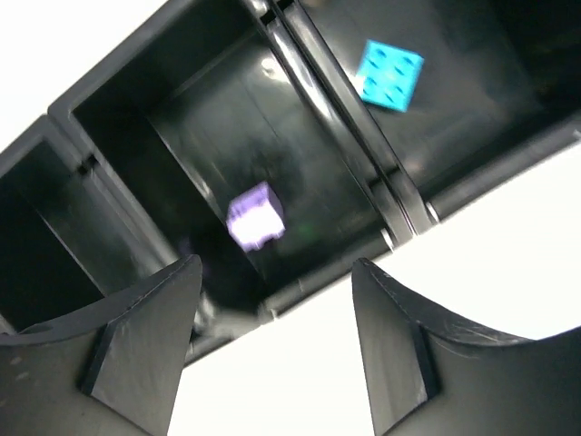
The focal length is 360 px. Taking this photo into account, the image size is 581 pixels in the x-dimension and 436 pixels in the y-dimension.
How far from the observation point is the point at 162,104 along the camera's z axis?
24.2 cm

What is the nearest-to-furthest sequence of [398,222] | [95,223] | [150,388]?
[150,388]
[398,222]
[95,223]

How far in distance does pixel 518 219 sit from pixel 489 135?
0.063 meters

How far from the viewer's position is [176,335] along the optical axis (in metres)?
0.118

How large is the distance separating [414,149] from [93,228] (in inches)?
9.66

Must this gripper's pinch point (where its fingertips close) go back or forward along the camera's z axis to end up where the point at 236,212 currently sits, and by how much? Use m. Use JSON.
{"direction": "forward", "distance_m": 0.085}

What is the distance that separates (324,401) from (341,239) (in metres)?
0.145

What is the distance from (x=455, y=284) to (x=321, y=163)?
0.437 ft

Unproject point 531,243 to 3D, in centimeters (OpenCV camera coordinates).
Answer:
(17.2, 1.4, 24.7)

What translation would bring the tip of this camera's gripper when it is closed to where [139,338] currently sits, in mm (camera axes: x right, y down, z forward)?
(-32, 12, -61)

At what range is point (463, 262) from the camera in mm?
255

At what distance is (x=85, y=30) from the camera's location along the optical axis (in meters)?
0.241

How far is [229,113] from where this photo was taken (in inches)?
9.53

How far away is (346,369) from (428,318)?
0.742ft

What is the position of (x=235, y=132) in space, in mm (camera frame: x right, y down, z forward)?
(-35, -63, 245)

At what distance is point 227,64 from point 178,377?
195 mm

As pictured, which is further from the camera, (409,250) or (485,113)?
(409,250)

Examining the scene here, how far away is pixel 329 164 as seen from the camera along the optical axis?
0.244 meters

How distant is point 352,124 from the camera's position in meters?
0.164

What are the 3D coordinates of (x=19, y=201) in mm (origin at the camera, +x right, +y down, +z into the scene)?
(-187, -16, 245)

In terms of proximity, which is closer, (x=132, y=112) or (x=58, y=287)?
(x=132, y=112)

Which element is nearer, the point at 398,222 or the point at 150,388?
the point at 150,388

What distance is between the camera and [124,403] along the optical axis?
81mm

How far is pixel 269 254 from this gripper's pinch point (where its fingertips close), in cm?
11.6

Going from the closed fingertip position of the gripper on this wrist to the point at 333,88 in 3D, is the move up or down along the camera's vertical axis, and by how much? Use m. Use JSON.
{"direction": "up", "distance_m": 0.078}

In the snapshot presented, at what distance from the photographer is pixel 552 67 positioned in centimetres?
19.5

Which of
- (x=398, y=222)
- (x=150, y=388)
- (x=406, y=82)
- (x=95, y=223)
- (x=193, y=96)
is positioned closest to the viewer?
(x=150, y=388)
